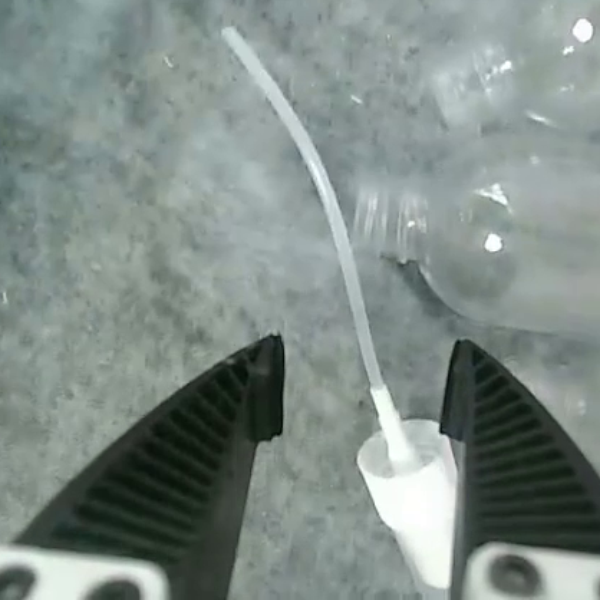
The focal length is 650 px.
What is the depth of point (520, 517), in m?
0.09
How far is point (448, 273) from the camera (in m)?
0.16
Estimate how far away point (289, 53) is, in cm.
15.3
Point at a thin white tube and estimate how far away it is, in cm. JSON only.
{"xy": [257, 69], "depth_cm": 15.4}
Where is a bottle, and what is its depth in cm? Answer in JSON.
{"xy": [544, 230], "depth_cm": 15.8}
